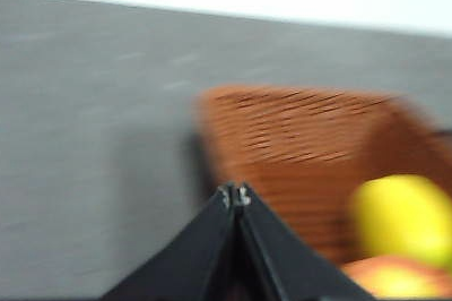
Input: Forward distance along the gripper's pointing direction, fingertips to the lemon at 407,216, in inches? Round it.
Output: roughly 6in
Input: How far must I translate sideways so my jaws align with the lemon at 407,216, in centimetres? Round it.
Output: 10cm to the right
